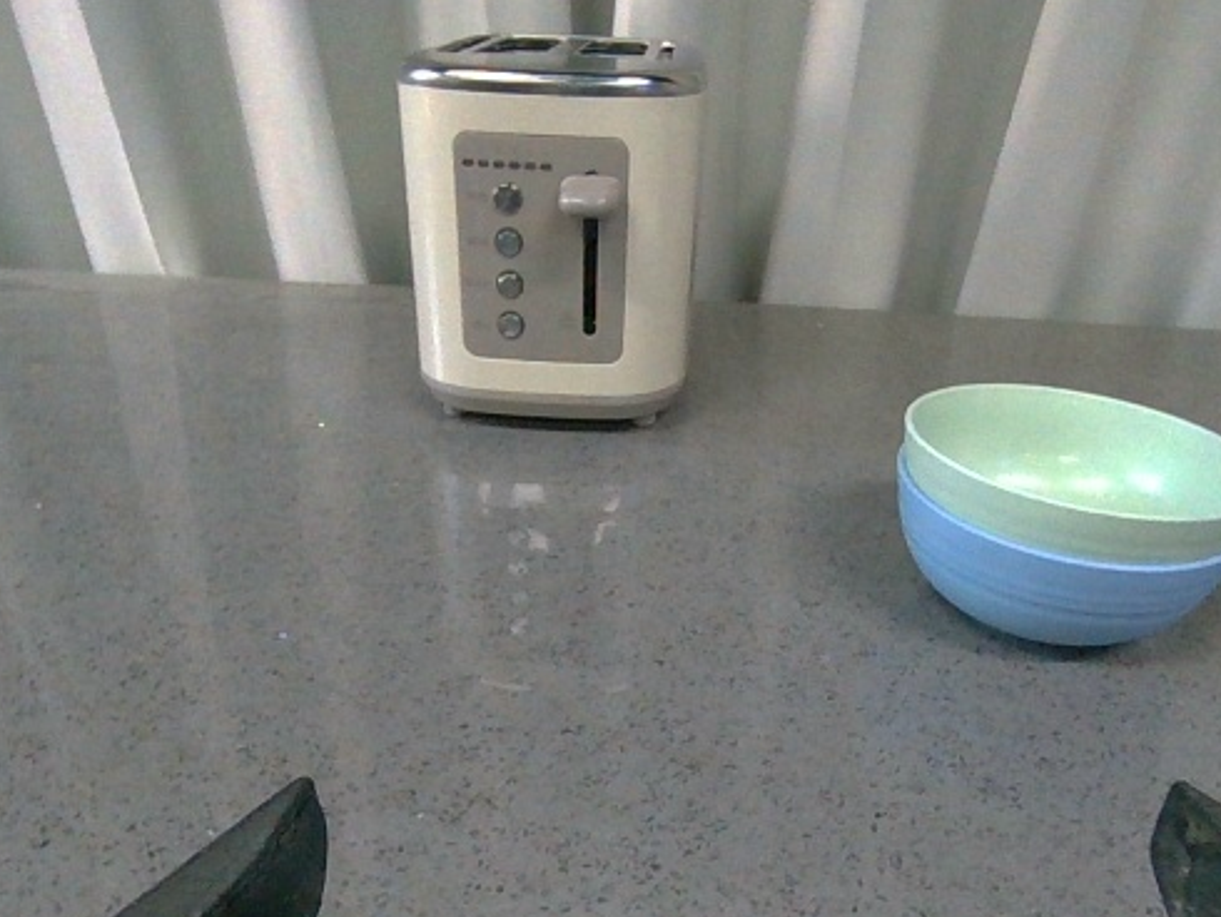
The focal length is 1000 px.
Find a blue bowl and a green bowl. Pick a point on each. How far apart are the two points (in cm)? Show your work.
Blue bowl: at (1022, 591), depth: about 35.3 cm
Green bowl: at (1055, 469), depth: about 44.3 cm
Difference in the image plane: about 7.5 cm
Depth difference = 44.3 - 35.3 = 9.0 cm
Straight-line distance = sqrt(difference in the image plane^2 + depth difference^2) = sqrt(7.5^2 + 9.0^2) = 11.7 cm
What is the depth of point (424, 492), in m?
0.494
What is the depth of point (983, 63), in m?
0.710
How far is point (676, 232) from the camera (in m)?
0.495
